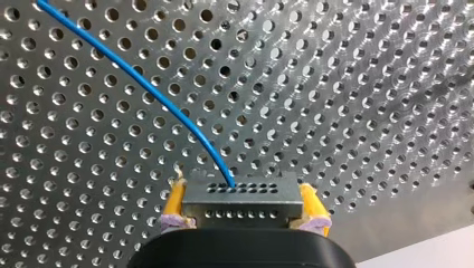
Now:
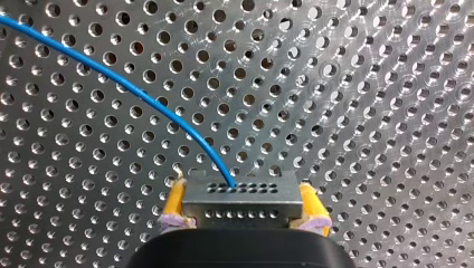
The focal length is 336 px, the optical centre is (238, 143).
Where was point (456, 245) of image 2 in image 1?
[387, 168]
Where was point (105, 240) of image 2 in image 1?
[15, 159]
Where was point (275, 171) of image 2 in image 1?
[201, 83]
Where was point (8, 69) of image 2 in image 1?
out of view
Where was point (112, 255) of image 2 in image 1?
[24, 176]
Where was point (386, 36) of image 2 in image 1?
out of view
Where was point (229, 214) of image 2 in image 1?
moved
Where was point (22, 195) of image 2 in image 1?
out of view
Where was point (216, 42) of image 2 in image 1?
out of view
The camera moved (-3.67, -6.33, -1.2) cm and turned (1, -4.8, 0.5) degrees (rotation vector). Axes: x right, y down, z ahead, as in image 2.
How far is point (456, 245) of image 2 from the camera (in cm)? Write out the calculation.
Same point in image 1: (387, 168)
Lens distortion: small
Without the rotation = (387, 168) rotated by (-1, 4.8, -0.5) degrees = (423, 174)
Disparity in y = 174 − 245 = -71 px
Pixels from centre = 174 − 143 = 31 px
Depth = (focal length × move down − pixels from centre × move ahead) / disparity = (336 × (-6.33) − 31 × (-1.2)) / (-71) = (-2126.88 − (-37.2)) / (-71) = -2089.68 / (-71) = 29.4 cm
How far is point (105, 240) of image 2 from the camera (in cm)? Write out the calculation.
Same point in image 1: (15, 159)
Lens distortion: small
Without the rotation = (15, 159) rotated by (-1, 4.8, -0.5) degrees = (53, 166)
Disparity in y = 166 − 240 = -74 px
Pixels from centre = 166 − 143 = 23 px
Depth = (focal length × move down − pixels from centre × move ahead) / disparity = (336 × (-6.33) − 23 × (-1.2)) / (-74) = (-2126.88 − (-27.6)) / (-74) = -2099.28 / (-74) = 28.4 cm
